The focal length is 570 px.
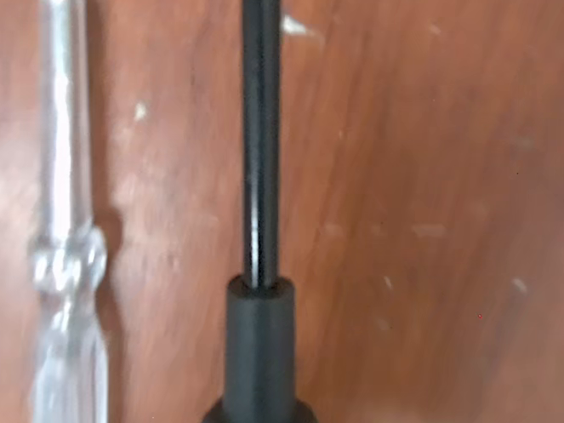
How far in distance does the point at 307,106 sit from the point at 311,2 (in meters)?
0.01

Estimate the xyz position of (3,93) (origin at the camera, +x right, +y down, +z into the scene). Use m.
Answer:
(-0.045, -0.018, 0.092)

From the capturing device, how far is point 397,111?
0.09 meters

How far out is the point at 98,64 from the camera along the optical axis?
9.1cm

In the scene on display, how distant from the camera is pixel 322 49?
0.09 metres

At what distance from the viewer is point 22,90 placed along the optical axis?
92 mm

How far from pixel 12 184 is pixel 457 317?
80mm

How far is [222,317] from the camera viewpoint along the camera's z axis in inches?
4.05

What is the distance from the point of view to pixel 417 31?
0.291 ft

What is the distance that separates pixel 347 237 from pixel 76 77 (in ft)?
0.17

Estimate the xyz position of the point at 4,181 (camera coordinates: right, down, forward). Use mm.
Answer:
(-48, -5, 97)

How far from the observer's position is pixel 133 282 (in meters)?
0.10

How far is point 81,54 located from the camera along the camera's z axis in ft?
0.29

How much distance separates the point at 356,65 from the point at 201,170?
0.097 feet

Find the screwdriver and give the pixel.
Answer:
[259, 349]
